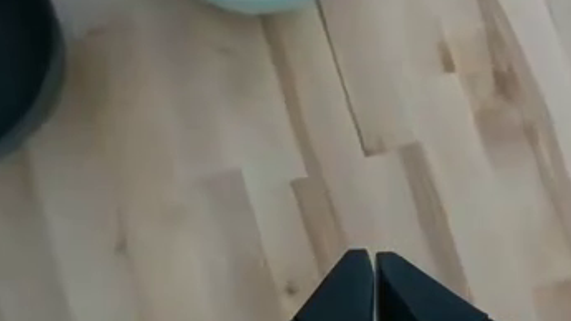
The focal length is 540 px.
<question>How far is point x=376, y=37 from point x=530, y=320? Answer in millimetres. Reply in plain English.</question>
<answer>My estimate is 237mm.</answer>
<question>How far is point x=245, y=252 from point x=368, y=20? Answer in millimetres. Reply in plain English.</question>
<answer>My estimate is 195mm.</answer>
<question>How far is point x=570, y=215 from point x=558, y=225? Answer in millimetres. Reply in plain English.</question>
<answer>My estimate is 12mm.</answer>
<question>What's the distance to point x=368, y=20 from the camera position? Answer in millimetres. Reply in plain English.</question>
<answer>Roughly 409mm from the viewpoint.</answer>
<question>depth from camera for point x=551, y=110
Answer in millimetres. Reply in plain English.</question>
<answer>Approximately 399mm.</answer>
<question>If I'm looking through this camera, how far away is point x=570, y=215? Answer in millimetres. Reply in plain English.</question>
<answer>Approximately 385mm.</answer>
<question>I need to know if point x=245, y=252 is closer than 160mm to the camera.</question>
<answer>nope</answer>
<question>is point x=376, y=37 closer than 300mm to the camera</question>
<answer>nope</answer>
